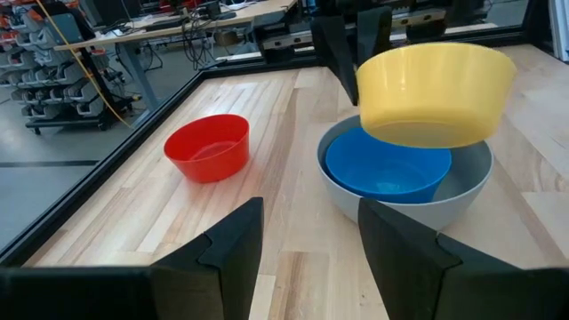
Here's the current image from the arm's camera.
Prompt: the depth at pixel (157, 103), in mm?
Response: Around 2795 mm.

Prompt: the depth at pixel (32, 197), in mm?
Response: Around 1976 mm.

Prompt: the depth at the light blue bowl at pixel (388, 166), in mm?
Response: Around 333 mm.

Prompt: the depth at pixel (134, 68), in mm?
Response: Around 2540 mm.

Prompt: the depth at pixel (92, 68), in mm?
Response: Around 2486 mm.

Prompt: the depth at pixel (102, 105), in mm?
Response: Around 2689 mm.

